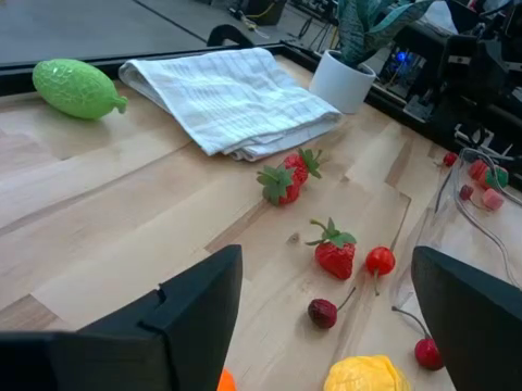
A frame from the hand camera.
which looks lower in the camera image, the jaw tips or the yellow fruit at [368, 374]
The yellow fruit at [368, 374]
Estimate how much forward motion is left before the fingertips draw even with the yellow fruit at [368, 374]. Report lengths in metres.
0.07 metres
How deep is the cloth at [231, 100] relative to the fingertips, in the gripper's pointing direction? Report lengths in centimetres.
37 centimetres
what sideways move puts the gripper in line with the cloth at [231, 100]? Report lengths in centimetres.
Left by 9 centimetres
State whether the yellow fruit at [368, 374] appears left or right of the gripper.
Right
